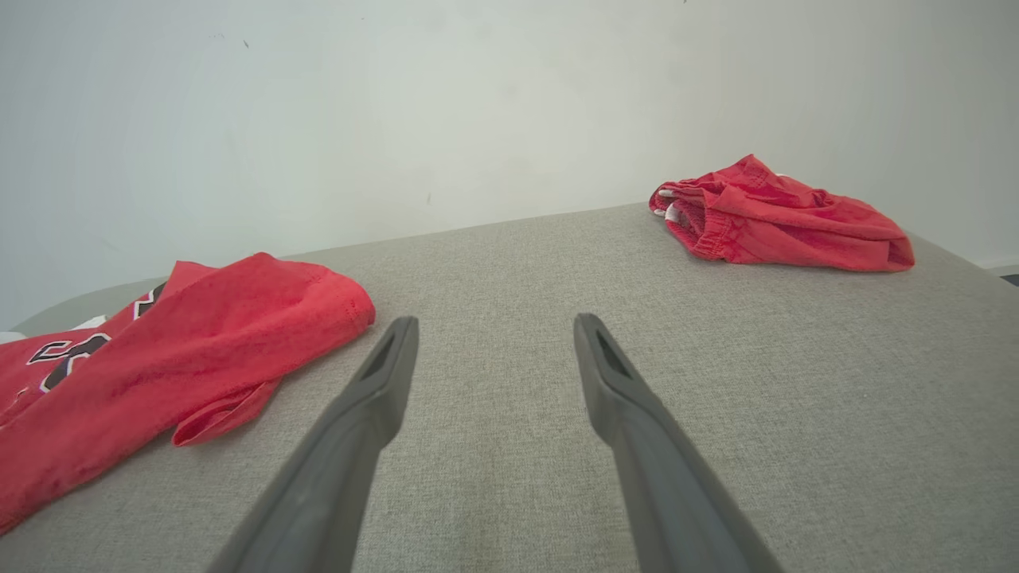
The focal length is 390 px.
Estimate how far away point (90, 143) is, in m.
0.556
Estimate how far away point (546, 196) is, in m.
0.598
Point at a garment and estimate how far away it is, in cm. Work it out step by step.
Location: (744, 216)
Endpoints: (779, 262), (785, 176)
Size in pixels = √((785 - 779)² + (262 - 176)²) = 86 px
Real size ≈ 6.5 cm
Distance from the camera = focal length · real size / size in pixels = 390 · 6.5 / 86 = 29.5 cm
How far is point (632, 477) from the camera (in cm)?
7.0
